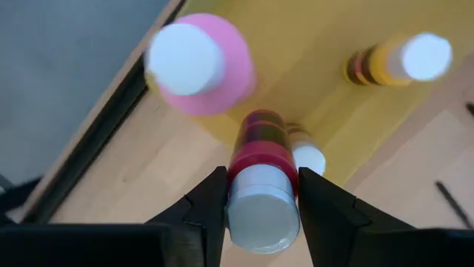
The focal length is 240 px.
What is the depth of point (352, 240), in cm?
6.0
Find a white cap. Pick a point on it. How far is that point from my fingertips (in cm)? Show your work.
Where the fingertips would meet: at (261, 177), depth ≈ 11.0 cm
White cap: at (262, 211), depth ≈ 8.2 cm
Ahead = object depth − fingertip depth = 8.2 − 11.0 = -2.8 cm
Right of the fingertips ≈ -0.2 cm
Down from the fingertips ≈ 0.7 cm
Straight-line distance = √(ahead² + right² + down²) = √((-2.8)² + (-0.2)² + 0.7²) = 2.9 cm
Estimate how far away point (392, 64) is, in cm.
15.1
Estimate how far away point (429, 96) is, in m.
0.234
